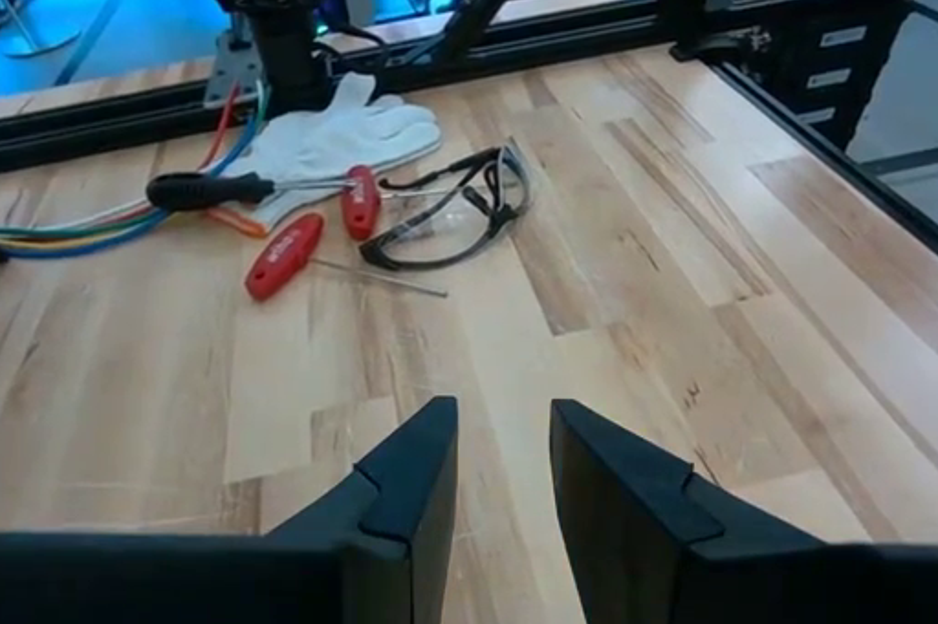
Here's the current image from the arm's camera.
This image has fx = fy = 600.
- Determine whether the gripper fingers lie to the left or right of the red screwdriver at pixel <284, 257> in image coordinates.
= right
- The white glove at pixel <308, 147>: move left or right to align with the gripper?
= right
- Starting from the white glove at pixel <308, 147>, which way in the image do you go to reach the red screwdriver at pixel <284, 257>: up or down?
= down
